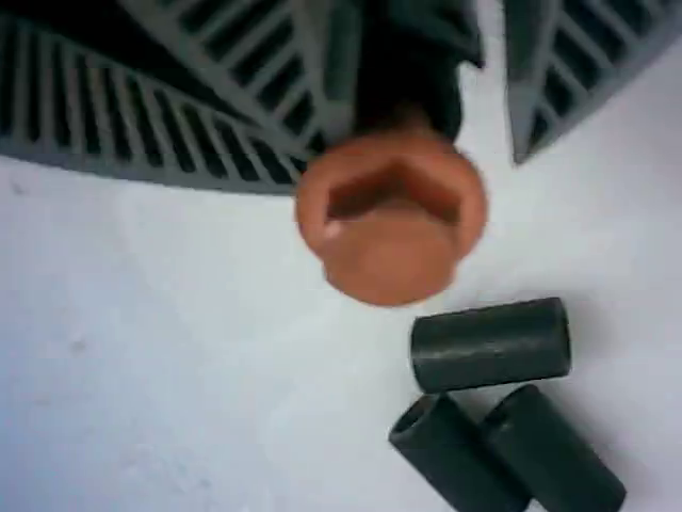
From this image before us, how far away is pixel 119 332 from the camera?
0.21m

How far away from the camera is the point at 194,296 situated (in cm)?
22.5

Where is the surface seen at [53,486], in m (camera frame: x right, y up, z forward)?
(-0.112, -0.090, 0.187)

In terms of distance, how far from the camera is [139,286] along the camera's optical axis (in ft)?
0.73

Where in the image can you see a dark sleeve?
(410, 74)

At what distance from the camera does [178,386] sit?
20.9 cm

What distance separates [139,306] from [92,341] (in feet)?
0.08

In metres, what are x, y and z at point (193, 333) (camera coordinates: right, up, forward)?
(-0.067, -0.035, 0.218)

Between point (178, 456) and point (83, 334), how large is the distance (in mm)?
68

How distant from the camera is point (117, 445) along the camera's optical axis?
0.20m

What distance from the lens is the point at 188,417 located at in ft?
0.67

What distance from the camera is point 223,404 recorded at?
0.21 meters

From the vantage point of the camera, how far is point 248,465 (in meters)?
0.20

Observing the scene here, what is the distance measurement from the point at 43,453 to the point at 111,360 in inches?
1.68

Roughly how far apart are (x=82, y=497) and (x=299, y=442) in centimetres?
8.6
